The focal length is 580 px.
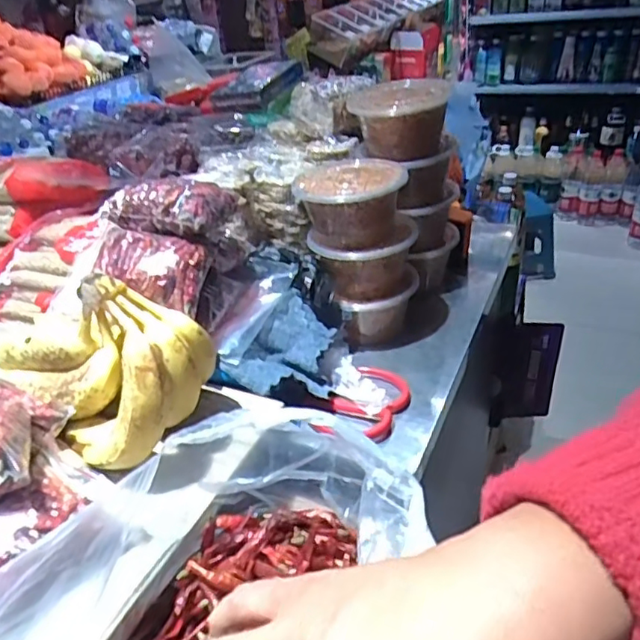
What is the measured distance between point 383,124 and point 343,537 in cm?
40.3

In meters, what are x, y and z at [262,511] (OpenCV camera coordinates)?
(-0.041, 0.137, 0.414)

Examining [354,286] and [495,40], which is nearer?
[354,286]

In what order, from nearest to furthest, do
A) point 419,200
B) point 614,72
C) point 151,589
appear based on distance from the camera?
point 151,589 → point 419,200 → point 614,72

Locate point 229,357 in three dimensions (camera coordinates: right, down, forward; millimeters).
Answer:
(-79, 33, 509)

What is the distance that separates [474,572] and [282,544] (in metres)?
0.210

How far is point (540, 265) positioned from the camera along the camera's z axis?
7.088ft

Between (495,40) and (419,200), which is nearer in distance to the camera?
(419,200)

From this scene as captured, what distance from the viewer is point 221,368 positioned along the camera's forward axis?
0.508 meters

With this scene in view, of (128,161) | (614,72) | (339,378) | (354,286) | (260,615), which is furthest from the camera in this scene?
(614,72)

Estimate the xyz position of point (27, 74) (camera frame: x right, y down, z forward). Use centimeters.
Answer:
(-108.7, -91.2, 215.1)

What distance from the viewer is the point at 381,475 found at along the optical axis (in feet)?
1.055

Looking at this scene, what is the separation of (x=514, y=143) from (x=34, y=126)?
1.904 m

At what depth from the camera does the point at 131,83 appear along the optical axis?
8.512ft

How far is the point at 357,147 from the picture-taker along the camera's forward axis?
0.657 meters

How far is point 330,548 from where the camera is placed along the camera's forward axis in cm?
37.4

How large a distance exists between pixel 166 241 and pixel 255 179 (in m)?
0.169

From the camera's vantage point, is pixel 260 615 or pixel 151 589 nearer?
pixel 260 615

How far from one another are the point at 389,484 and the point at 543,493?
108mm

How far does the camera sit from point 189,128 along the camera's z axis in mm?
833

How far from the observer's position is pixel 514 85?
8.495ft

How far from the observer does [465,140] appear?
104.6 cm

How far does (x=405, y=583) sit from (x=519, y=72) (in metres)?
2.746
